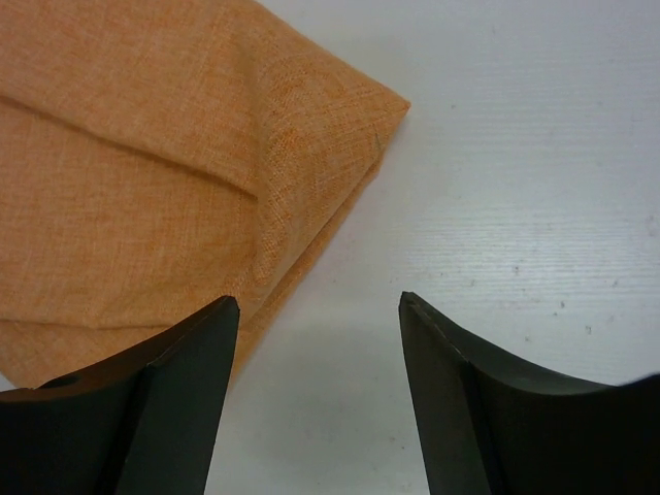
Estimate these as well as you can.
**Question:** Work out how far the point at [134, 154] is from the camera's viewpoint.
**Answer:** ~11.5 inches.

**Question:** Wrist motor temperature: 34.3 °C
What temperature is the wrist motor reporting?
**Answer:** The wrist motor is reporting 34.3 °C.

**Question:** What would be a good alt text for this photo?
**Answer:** A folded orange cloth lies on a pale surface, with two dark gripper fingers at the bottom of the view.

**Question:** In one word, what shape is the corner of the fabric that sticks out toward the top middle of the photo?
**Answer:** Pointed

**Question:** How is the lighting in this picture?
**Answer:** Dim, with a soft sheen

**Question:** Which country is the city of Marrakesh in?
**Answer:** Morocco

